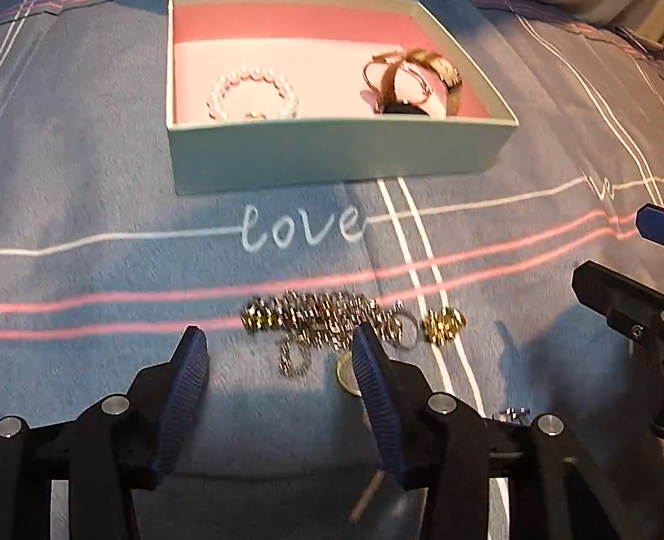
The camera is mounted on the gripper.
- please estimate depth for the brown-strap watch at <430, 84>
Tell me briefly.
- I'd say 27.3 cm.
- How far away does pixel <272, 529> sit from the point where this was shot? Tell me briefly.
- It's roughly 11.7 cm from the lens.
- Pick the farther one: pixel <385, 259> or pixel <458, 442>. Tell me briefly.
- Pixel <385, 259> is the more distant one.
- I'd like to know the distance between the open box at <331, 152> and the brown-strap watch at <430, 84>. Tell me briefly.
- Straight line: 15.2 cm.
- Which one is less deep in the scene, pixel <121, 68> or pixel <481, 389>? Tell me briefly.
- Should be pixel <481, 389>.
